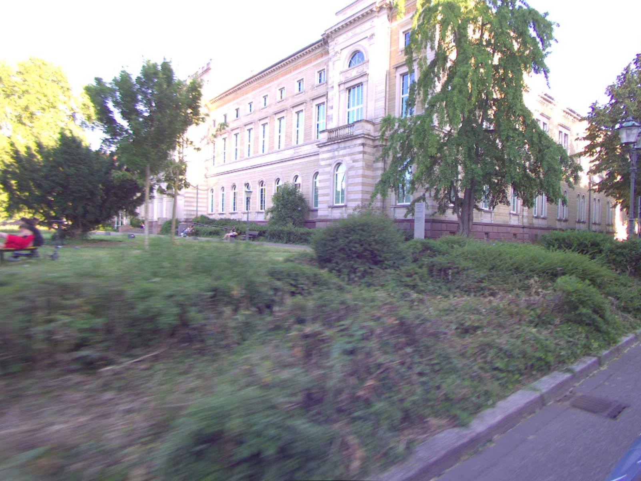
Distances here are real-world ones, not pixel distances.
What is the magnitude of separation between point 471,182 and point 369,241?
49.5 ft

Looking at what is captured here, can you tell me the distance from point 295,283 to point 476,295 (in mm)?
3166

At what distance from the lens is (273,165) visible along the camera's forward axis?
42.9 m

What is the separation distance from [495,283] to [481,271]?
0.40 metres

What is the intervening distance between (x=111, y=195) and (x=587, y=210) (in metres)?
52.5

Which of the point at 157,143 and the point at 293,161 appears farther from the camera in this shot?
the point at 293,161

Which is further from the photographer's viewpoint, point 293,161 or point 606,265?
point 293,161

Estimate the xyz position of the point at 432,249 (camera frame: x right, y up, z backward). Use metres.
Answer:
(2.72, -0.22, -9.59)

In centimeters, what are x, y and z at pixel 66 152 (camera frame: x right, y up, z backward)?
(-1296, 433, -2073)

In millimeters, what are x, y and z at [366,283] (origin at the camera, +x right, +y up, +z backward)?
(898, -795, -7662)

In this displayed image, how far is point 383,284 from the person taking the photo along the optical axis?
746cm

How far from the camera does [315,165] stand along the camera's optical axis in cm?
3713

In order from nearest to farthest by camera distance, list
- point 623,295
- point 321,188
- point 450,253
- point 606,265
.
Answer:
point 623,295
point 606,265
point 450,253
point 321,188

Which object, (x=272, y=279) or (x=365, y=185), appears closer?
(x=272, y=279)

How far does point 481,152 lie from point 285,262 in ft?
64.5

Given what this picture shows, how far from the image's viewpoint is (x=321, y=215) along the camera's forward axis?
33.6 m

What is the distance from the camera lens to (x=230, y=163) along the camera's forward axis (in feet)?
165

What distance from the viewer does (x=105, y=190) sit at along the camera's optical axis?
23013 mm

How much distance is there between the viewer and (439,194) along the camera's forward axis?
904 inches

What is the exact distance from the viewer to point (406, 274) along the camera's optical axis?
779 cm

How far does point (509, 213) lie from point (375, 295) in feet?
106

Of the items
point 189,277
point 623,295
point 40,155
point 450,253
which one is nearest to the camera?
point 189,277

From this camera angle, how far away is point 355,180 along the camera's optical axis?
30.3 metres
